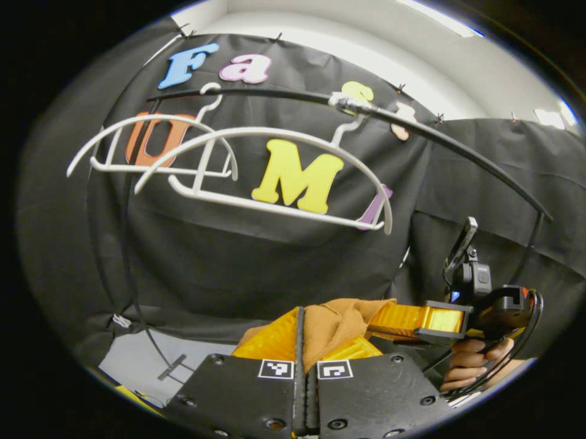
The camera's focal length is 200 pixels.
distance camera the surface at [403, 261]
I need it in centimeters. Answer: 100.9 cm
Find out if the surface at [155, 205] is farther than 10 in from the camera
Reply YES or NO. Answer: YES
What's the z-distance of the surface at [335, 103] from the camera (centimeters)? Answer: 19.0 cm
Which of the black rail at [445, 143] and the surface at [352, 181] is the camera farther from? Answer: the surface at [352, 181]
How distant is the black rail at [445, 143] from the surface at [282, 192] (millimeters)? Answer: 650 mm
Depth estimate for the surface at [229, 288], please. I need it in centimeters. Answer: 82.2 cm
